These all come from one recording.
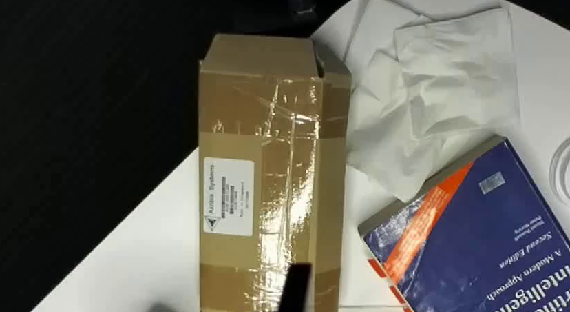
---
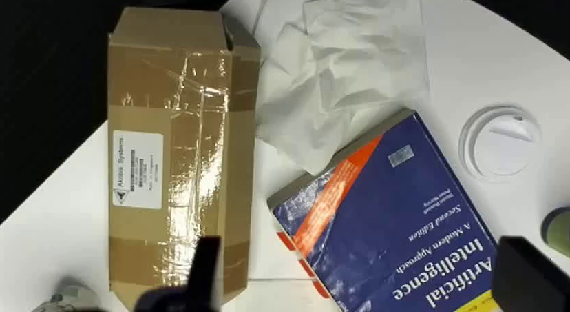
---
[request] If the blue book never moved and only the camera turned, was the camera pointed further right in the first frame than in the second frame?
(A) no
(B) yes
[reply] (A) no
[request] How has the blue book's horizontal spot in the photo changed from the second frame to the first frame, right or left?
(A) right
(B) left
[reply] (A) right
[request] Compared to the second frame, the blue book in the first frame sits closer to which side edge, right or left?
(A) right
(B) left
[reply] (A) right
